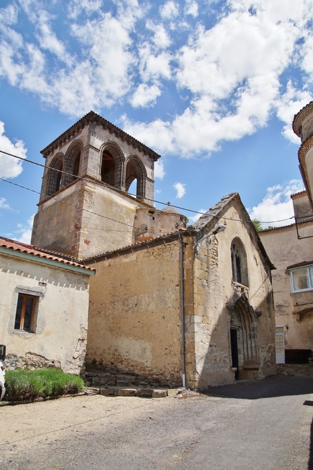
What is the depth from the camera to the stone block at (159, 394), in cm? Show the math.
Opposite edges: (151, 393), (167, 393)
Real span across the line of sight ≈ 36.3 cm
Span in the image = 167 - 151 = 16 px
Focal length ≈ 340 px
Distance = focal length × real span / span in the image = 340 × 36.3 / 16 = 771.4 cm
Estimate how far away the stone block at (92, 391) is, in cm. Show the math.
Opposite edges: (84, 391), (100, 391)
Real span across the line of sight ≈ 37.6 cm
Span in the image = 100 - 84 = 16 px
Distance = focal length × real span / span in the image = 340 × 37.6 / 16 = 799.0 cm
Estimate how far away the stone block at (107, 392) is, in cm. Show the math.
Opposite edges: (100, 391), (114, 392)
Real span across the line of sight ≈ 35.0 cm
Span in the image = √((114 - 100)² + (392 - 391)²) = 14 px
Distance = focal length × real span / span in the image = 340 × 35.0 / 14 = 850.0 cm
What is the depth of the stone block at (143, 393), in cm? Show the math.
Opposite edges: (136, 392), (151, 393)
Real span across the line of sight ≈ 37.1 cm
Span in the image = √((151 - 136)² + (393 - 392)²) = 15 px
Distance = focal length × real span / span in the image = 340 × 37.1 / 15 = 840.9 cm
